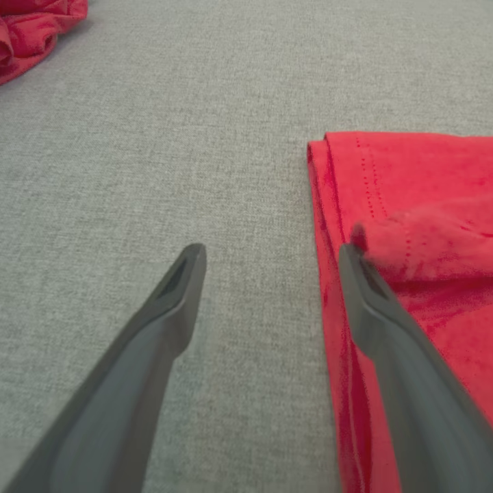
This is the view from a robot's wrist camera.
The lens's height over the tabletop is 4.6 inches.
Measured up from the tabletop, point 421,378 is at 1.9 inches.
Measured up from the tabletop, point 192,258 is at 1.3 inches.
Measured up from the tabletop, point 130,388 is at 1.9 inches.
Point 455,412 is 2.0 inches above the tabletop.
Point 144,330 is 1.7 inches above the tabletop.
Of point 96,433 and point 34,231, point 34,231 is lower.
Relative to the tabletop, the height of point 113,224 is 0.0 inches.
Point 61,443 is 2.1 inches above the tabletop.
